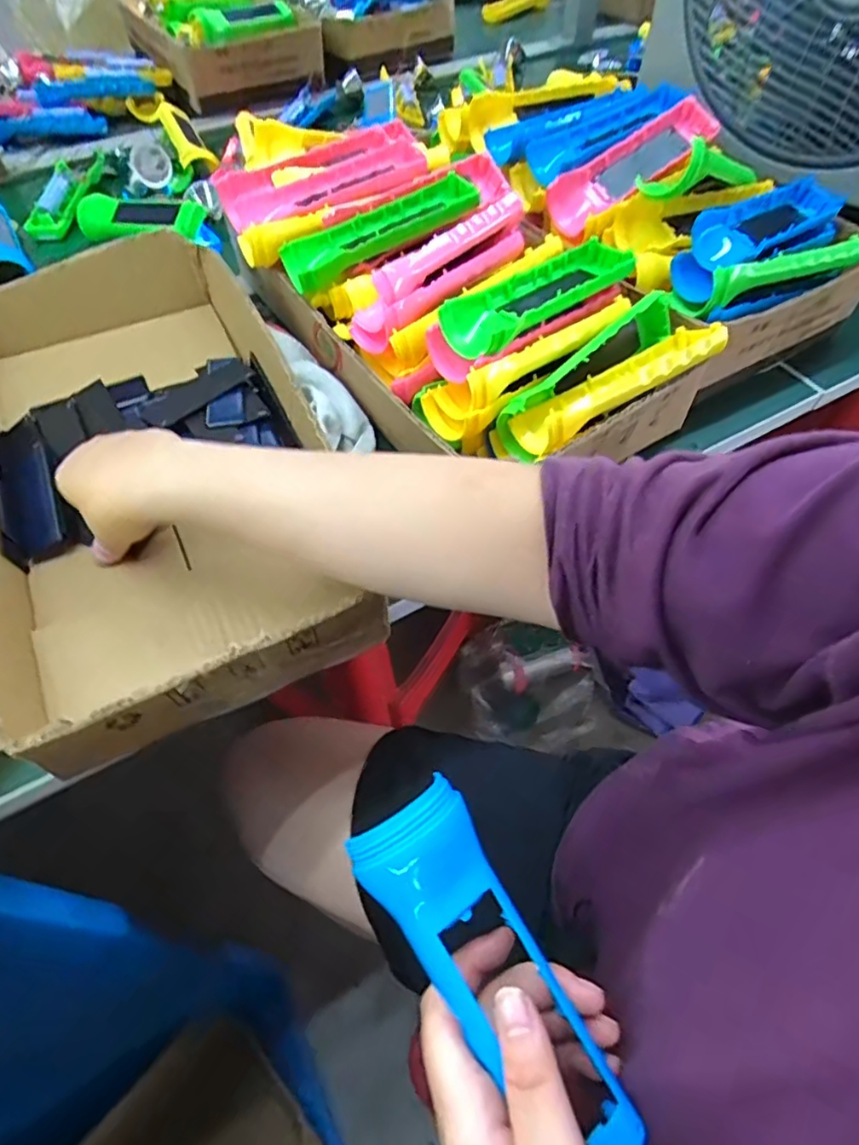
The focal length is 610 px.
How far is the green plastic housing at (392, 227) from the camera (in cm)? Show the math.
Edge pixels: (287, 276), (478, 192)
Actual size ≈ 16.1 cm
Size in pixels = √((478 − 287)² + (276 − 192)²) = 209 px
Depth = focal length × actual size / size in pixels = 610 × 16.1 / 209 = 47.0 cm
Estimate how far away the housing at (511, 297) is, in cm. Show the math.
Edge pixels: (444, 338), (634, 258)
Actual size ≈ 13.9 cm
Size in pixels = √((634 − 444)² + (338 − 258)²) = 206 px
Depth = focal length × actual size / size in pixels = 610 × 13.9 / 206 = 41.2 cm
